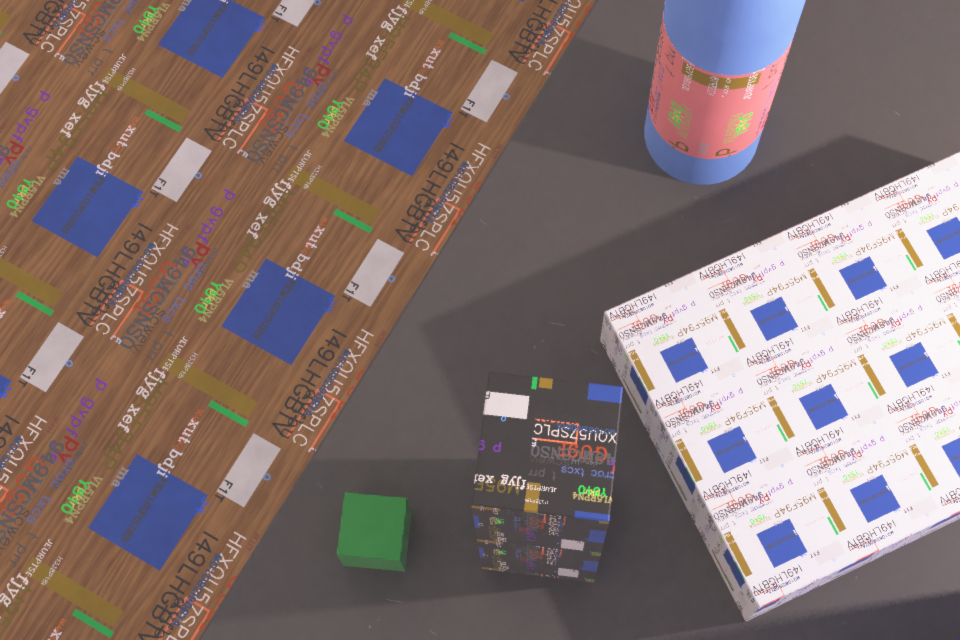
Q1. distance from camera to the cube seen at (374, 531)?
A1. 885mm.

Q2. What is the direct line distance between pixel (497, 236) and the box seen at (545, 475)?
A2. Approximately 276mm.

Q3. Pixel (769, 597) and the cube seen at (374, 531): distance?
A3. I'd say 230mm.

